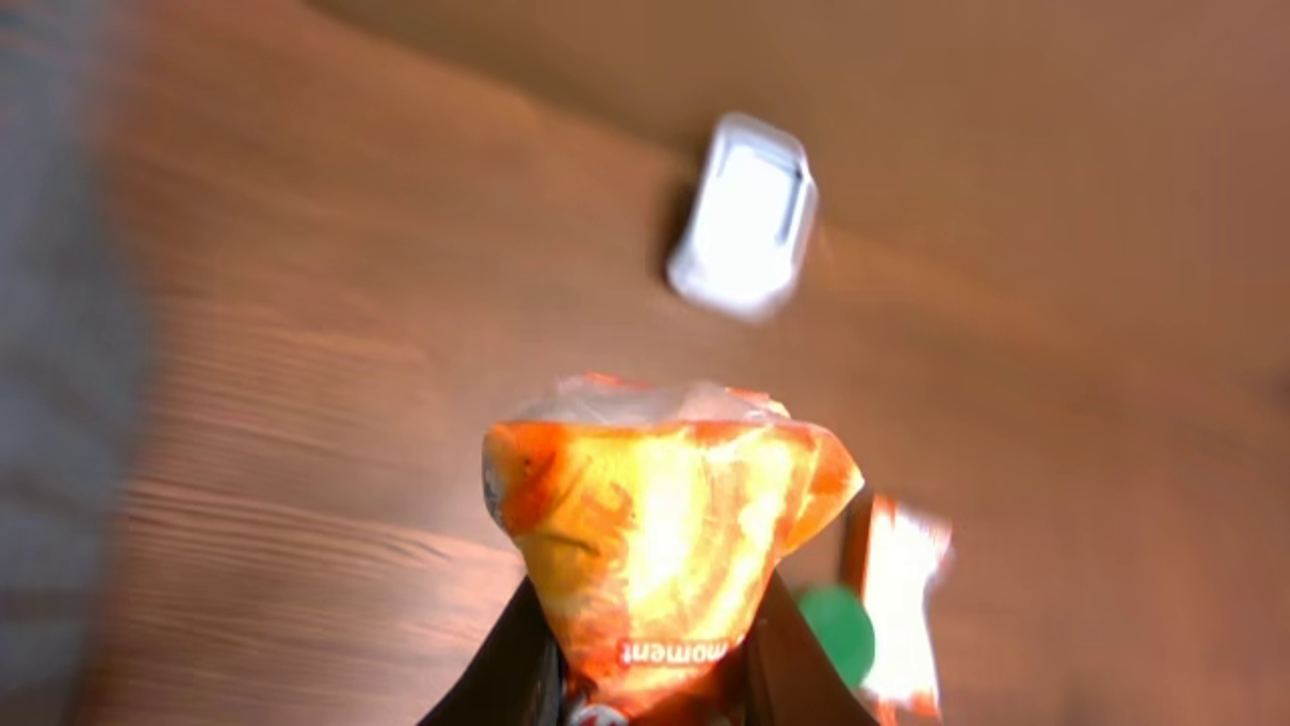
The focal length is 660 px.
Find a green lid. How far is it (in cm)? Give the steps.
Pixel: (831, 608)
Edges: (818, 588), (868, 668)
Size in the image = √((868 − 818)² + (668 − 588)²) = 94 px
Physical size ≈ 6.1 cm
Depth = focal length × physical size ÷ size in the image = 660 × 6.1 ÷ 94 = 42.8 cm
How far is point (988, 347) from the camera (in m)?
0.694
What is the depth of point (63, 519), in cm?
35.8
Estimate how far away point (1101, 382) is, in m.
0.750
